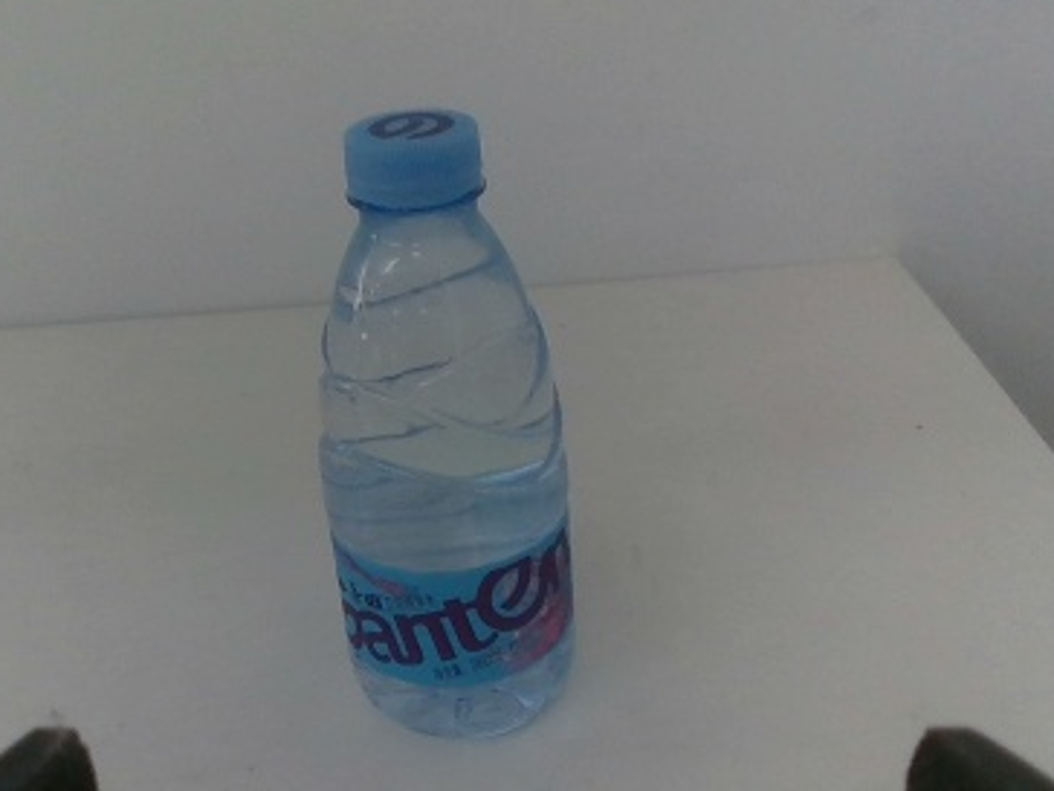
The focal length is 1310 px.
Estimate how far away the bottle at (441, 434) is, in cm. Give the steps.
True size ≈ 16.5 cm
Edge pixels: (427, 110), (455, 735)
Size in pixels = √((455 − 427)² + (735 − 110)²) = 626 px
Depth = focal length × true size ÷ size in pixels = 1310 × 16.5 ÷ 626 = 34.5 cm
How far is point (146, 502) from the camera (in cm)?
48.8
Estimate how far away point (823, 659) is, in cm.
38.4
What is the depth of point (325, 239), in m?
0.627
